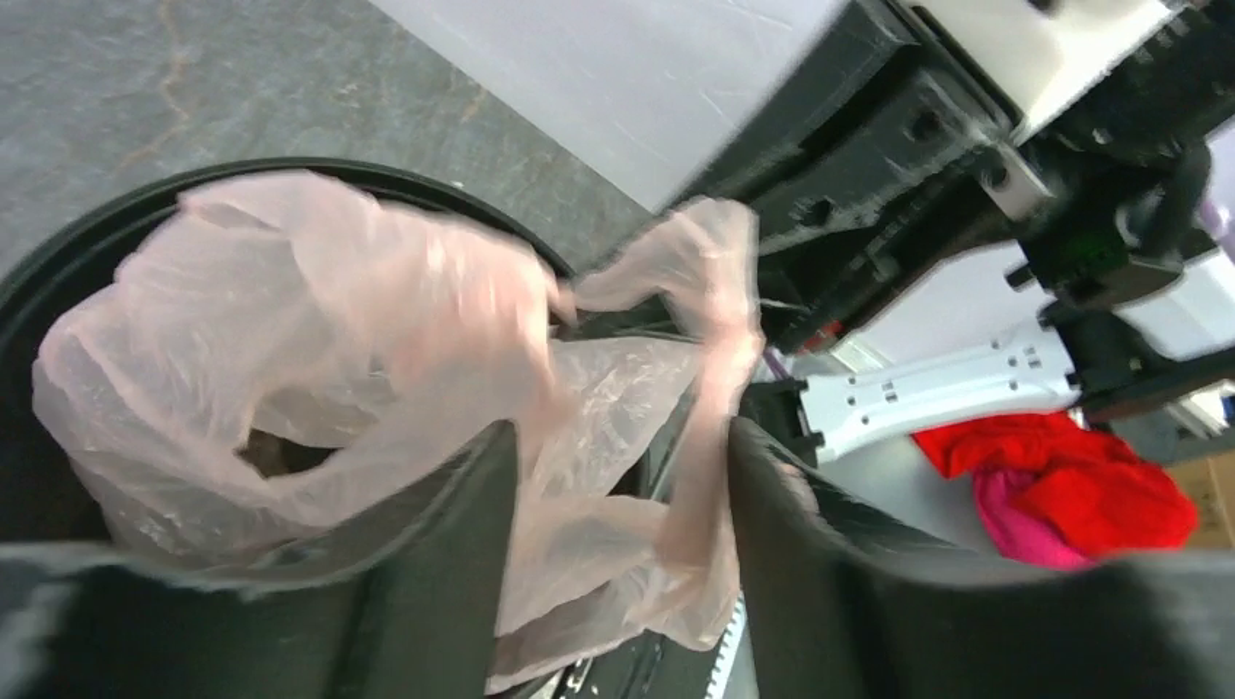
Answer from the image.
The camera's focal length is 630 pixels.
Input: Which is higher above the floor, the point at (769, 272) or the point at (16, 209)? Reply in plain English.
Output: Of the point at (769, 272) and the point at (16, 209), the point at (769, 272) is higher.
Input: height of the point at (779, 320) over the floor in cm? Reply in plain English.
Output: Relative to the floor, the height of the point at (779, 320) is 35.7 cm.
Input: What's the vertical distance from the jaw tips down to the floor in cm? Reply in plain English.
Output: To bring its tips level with the floor, the hand must descend 37.5 cm.
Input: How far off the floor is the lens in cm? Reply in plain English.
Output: The camera is 49.9 cm above the floor.
